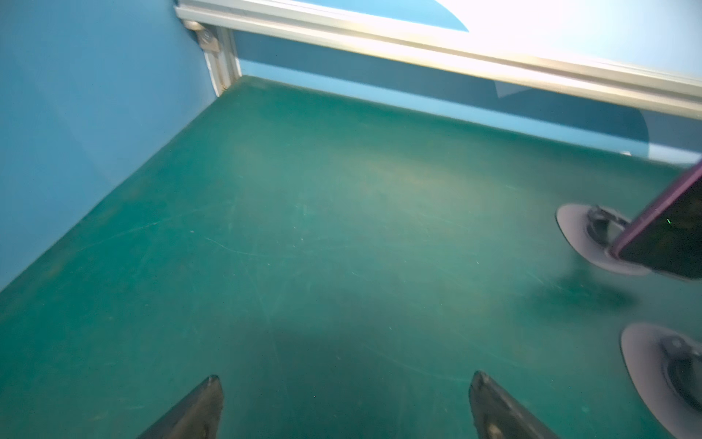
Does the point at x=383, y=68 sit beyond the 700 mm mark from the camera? no
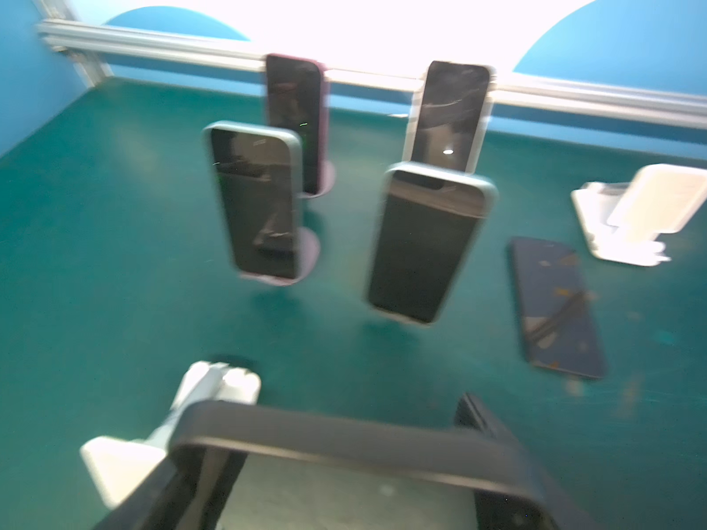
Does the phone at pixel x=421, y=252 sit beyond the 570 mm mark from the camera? no
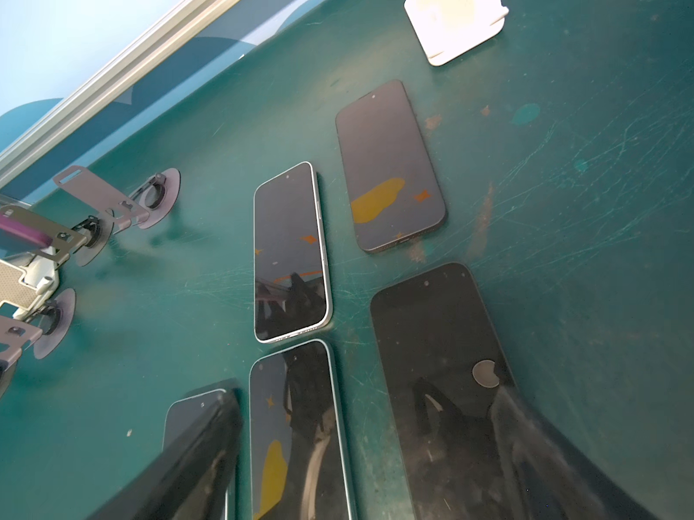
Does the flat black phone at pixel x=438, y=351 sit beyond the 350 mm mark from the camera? no
